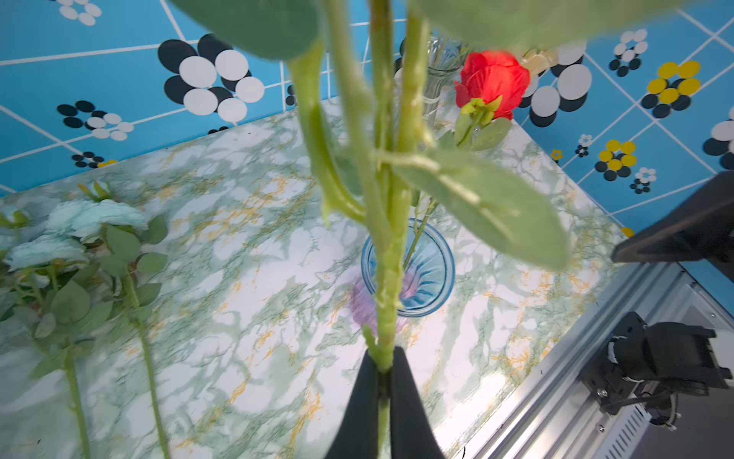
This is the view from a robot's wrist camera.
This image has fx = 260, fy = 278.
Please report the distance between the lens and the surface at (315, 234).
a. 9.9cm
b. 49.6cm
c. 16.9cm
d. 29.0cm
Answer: b. 49.6cm
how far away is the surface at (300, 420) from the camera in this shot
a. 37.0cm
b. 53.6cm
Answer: a. 37.0cm
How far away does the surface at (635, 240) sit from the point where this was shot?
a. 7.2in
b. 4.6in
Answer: a. 7.2in
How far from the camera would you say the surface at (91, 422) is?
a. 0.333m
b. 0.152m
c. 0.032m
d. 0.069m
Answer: a. 0.333m
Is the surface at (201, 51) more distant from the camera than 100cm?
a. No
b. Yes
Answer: a. No
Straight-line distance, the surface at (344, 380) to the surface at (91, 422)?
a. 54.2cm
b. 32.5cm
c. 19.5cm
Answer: b. 32.5cm
